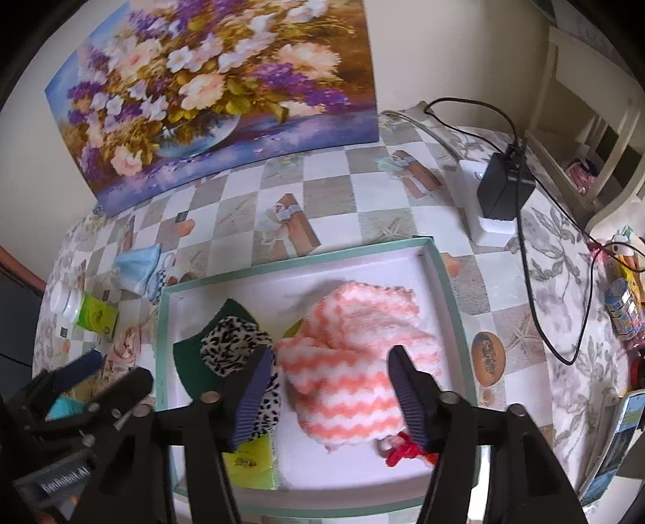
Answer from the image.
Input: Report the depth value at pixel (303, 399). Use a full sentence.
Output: From the look of it, pixel (303, 399) is 165 mm from the camera.
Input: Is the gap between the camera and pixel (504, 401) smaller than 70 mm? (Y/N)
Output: N
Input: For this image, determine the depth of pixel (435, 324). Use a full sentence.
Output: From the viewpoint of this photo, pixel (435, 324) is 212 mm away.
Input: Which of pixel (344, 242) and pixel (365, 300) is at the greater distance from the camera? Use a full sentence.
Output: Comparing pixel (365, 300) and pixel (344, 242), the more distant object is pixel (344, 242).
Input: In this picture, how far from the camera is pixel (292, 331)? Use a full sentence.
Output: The camera sees pixel (292, 331) at a depth of 217 mm.
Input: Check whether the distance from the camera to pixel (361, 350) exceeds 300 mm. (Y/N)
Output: N
